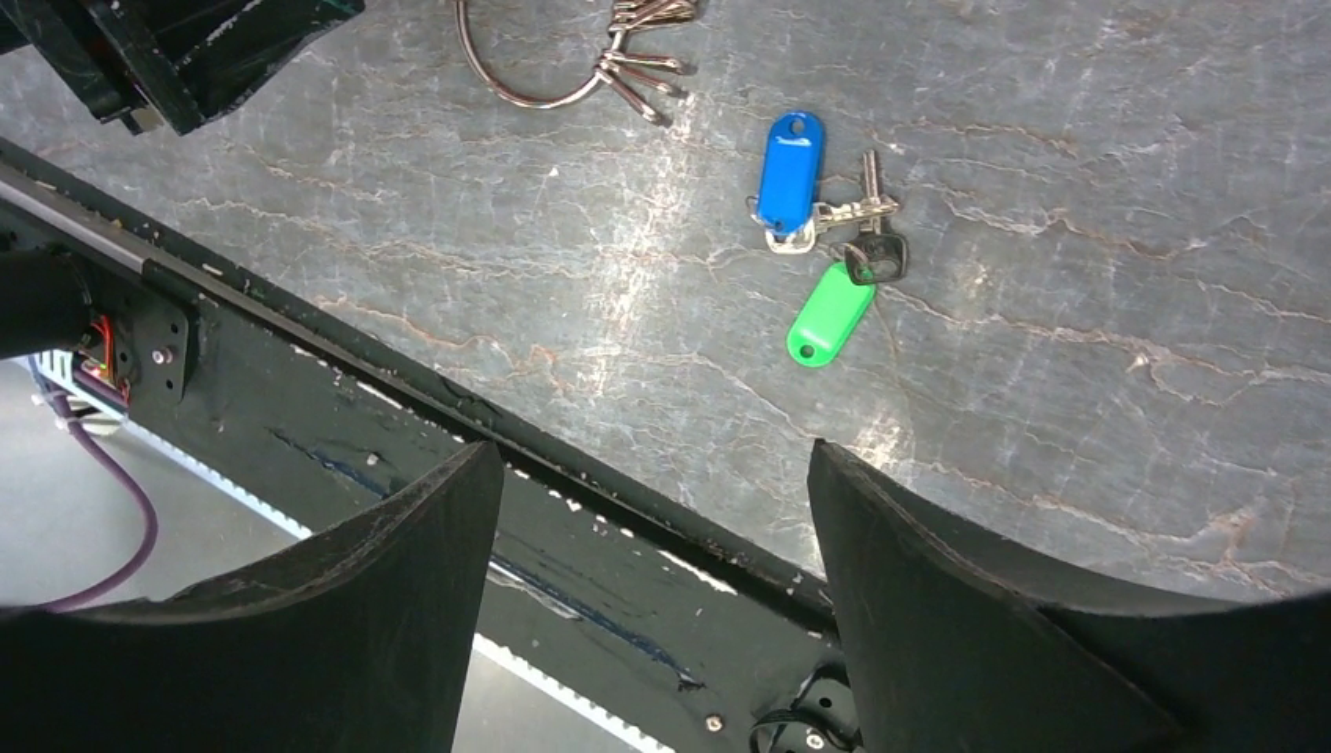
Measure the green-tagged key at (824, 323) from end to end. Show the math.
Actual size ≈ 4.1 cm
Opposite edges: (799, 363), (851, 281)
Size in the image = sqrt((851 - 799)^2 + (363 - 281)^2) = 97 px
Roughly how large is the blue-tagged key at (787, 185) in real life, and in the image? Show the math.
Actual size ≈ 4.9 cm
Opposite edges: (778, 236), (801, 112)
Size in the image = sqrt((801 - 778)^2 + (236 - 112)^2) = 126 px
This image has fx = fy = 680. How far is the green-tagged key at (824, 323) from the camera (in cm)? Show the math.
Depth = focal length * actual size / size in the image = 680 * 4.1 / 97 = 28.7 cm
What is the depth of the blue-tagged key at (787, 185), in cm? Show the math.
Depth = focal length * actual size / size in the image = 680 * 4.9 / 126 = 26.4 cm
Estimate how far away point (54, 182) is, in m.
0.426
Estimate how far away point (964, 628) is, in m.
0.074
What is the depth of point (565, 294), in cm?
32.6
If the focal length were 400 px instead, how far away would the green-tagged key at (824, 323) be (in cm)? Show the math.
Depth = focal length * actual size / size in the image = 400 * 4.1 / 97 = 16.9 cm
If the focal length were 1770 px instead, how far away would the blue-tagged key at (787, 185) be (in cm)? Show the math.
Depth = focal length * actual size / size in the image = 1770 * 4.9 / 126 = 68.8 cm
